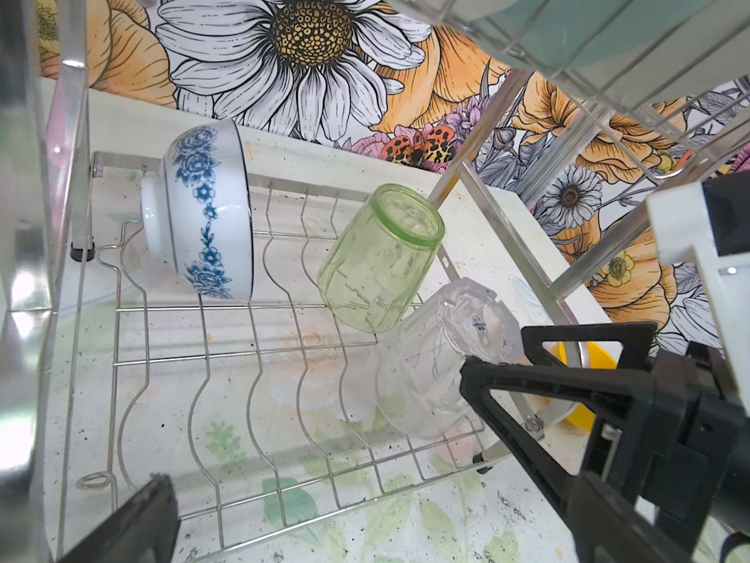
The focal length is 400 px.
Measuring sideways from the blue-and-white bowl at 194,194, which edge of the frame, left or right, could a ruler reach in the shortest distance? Answer in JSON. Answer: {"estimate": "left"}
Counting pixel columns from the left edge, does the dish rack at 32,148 come after the middle column? Answer in JSON. Answer: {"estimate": "no"}
For the shortest reach from an image edge to the dish rack at 32,148, should the arm enter from the left or right edge? Answer in JSON. Answer: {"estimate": "left"}
